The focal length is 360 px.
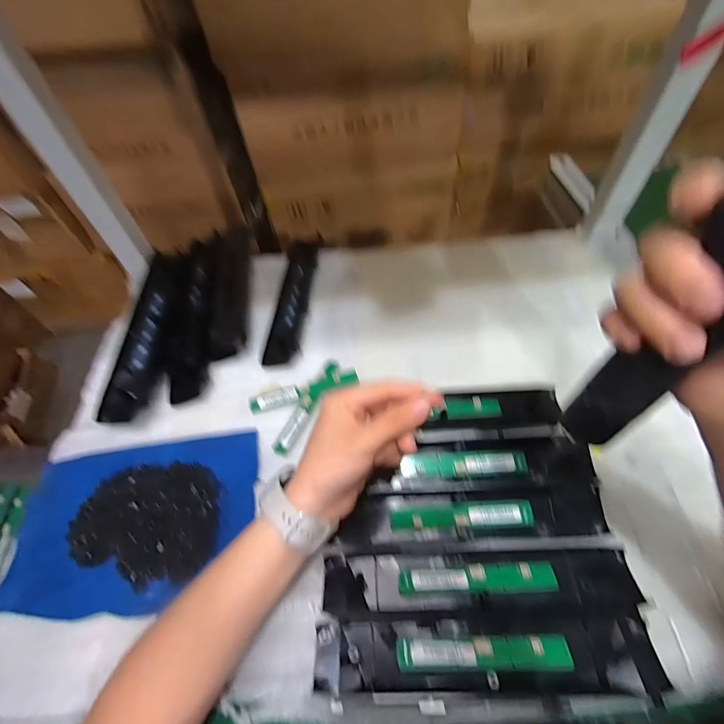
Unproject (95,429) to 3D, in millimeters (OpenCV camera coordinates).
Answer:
(-306, 77, 414)

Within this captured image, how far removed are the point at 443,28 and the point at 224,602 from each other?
1075 mm

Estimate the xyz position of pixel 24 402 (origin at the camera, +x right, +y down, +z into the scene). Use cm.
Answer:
(-124.7, 15.1, 133.4)

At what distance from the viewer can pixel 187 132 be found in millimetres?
1035

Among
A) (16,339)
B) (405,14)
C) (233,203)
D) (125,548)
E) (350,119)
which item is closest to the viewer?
(125,548)

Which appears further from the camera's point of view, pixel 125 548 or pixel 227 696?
pixel 125 548

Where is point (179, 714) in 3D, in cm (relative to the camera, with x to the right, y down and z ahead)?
(-11.7, 22.6, 23.1)

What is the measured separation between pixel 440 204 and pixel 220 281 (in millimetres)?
805

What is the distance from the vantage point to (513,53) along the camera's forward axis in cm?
83.9

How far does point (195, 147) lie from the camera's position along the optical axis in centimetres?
107.5

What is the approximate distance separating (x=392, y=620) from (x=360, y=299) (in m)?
0.398

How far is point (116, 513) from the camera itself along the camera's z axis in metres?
0.372

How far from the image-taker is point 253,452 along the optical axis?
0.417 meters

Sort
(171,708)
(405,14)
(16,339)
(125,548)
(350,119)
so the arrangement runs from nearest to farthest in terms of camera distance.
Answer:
1. (171,708)
2. (125,548)
3. (405,14)
4. (350,119)
5. (16,339)

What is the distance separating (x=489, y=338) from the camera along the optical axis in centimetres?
48.3

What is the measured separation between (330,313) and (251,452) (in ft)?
0.752

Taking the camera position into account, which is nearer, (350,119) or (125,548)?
(125,548)

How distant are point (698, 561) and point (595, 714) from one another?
0.162m

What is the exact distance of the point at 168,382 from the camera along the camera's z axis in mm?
463

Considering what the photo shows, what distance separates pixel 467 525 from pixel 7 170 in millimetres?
1604

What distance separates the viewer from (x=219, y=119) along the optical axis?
1.072 meters

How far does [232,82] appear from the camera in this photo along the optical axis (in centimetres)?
79.6

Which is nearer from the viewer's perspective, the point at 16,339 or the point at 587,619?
the point at 587,619
